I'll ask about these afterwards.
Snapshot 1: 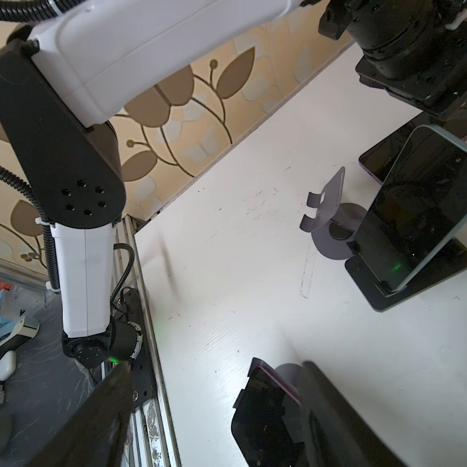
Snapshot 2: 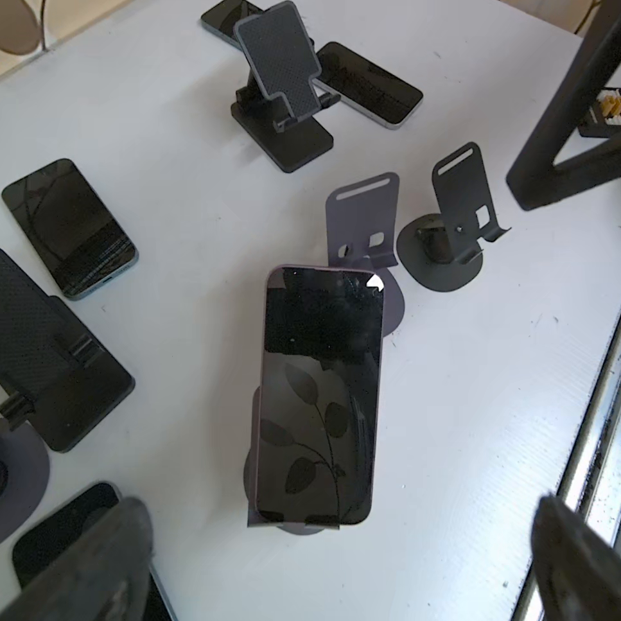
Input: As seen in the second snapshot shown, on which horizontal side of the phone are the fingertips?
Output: right
